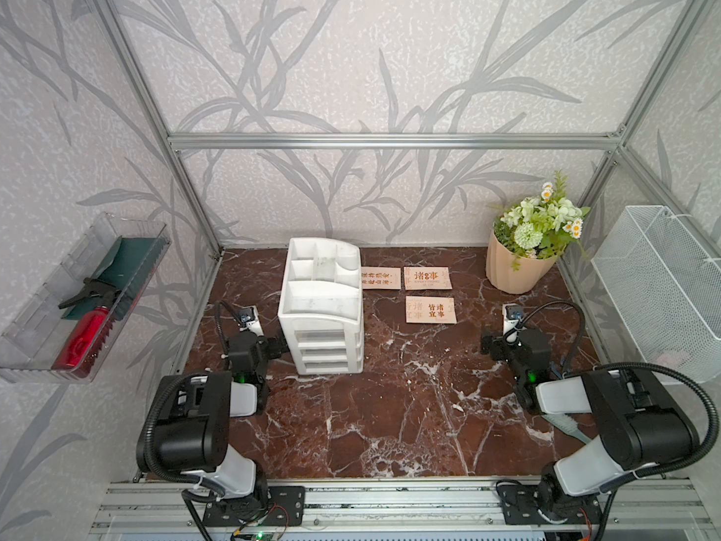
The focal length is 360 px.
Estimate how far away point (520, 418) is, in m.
0.874
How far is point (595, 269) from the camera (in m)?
0.909
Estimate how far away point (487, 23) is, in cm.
78.1
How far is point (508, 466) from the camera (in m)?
0.808
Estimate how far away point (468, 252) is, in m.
1.218
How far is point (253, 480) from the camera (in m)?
0.651
